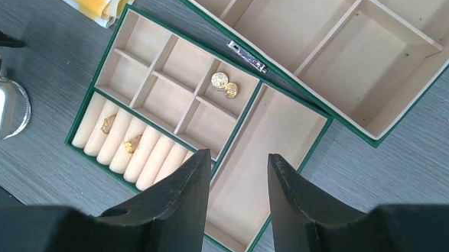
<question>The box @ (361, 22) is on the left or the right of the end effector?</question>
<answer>right</answer>
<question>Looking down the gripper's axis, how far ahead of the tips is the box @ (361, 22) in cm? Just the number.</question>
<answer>14.6</answer>
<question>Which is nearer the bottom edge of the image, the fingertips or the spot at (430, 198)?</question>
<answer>the spot at (430, 198)</answer>
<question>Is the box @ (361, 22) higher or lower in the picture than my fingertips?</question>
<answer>higher</answer>
